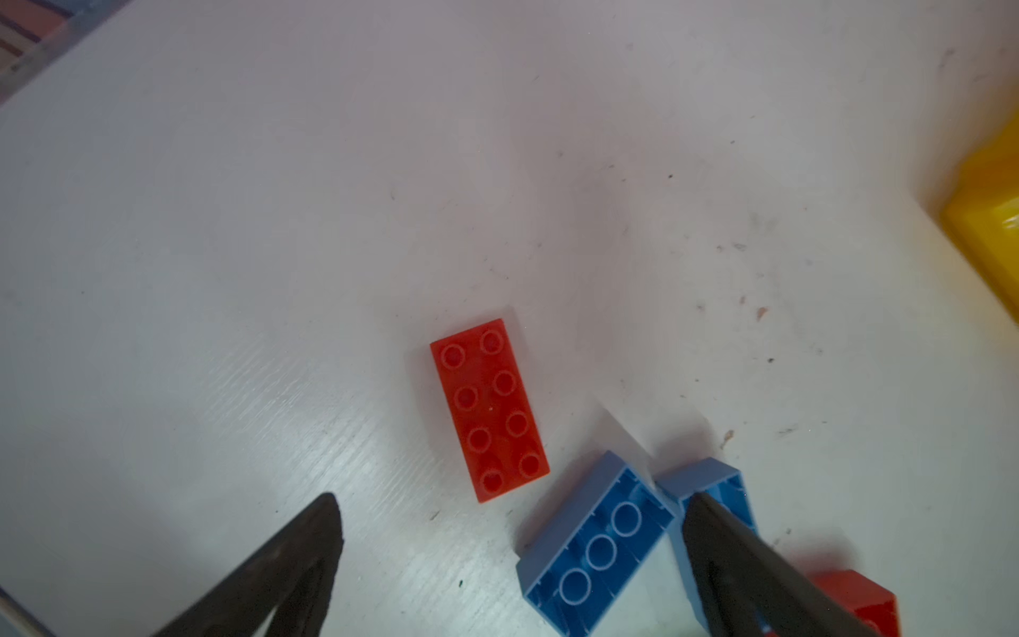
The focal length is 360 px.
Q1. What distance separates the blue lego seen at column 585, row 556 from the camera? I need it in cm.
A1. Roughly 15 cm from the viewpoint.

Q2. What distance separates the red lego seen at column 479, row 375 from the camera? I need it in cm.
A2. Roughly 15 cm from the viewpoint.

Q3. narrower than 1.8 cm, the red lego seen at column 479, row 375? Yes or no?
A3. no

